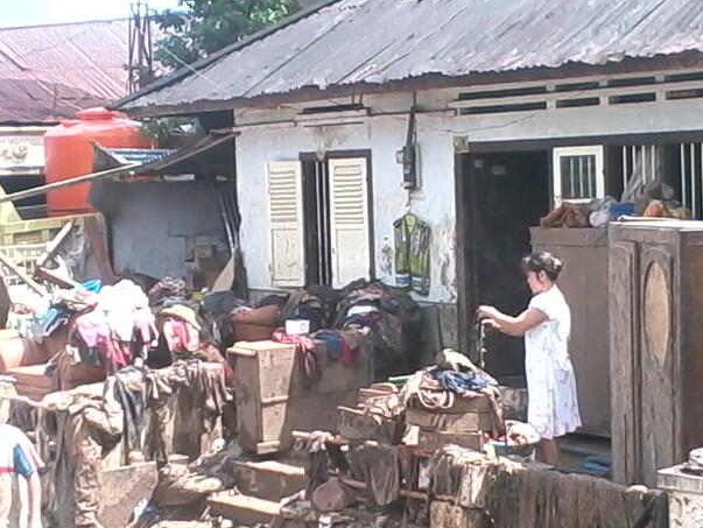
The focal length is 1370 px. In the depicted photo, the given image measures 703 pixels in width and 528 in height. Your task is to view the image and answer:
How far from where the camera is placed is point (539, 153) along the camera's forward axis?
40.1 feet

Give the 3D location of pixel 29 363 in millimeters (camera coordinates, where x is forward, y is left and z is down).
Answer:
(12937, 3049, 940)

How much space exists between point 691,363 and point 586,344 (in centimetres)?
232

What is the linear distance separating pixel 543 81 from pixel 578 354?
7.05ft

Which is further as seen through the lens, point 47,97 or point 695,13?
point 47,97

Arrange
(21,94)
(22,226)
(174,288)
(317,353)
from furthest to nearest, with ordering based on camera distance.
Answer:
(21,94) > (22,226) > (174,288) > (317,353)

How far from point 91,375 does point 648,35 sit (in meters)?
5.56

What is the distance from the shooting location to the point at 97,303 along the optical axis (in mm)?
12289

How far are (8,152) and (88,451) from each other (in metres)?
14.0

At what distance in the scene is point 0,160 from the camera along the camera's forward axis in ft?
78.3

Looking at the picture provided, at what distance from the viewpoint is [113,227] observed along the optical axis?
17.6 metres

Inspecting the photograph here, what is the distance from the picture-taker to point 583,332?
9812 millimetres

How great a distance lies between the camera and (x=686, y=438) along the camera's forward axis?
7.43 metres

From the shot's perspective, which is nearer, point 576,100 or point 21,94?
point 576,100

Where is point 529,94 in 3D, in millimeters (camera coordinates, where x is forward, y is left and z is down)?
(11268, -1462, -1385)

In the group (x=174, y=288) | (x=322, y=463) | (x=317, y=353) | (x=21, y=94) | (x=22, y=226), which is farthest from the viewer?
(x=21, y=94)

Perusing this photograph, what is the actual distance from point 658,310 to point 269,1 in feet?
45.4

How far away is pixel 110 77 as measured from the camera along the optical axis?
29496 mm

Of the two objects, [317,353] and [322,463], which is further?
[317,353]

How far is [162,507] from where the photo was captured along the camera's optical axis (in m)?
11.3

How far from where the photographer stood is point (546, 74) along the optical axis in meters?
10.2

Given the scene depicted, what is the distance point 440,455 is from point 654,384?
147 centimetres

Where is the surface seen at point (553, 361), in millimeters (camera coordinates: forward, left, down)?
(8752, -1290, 627)
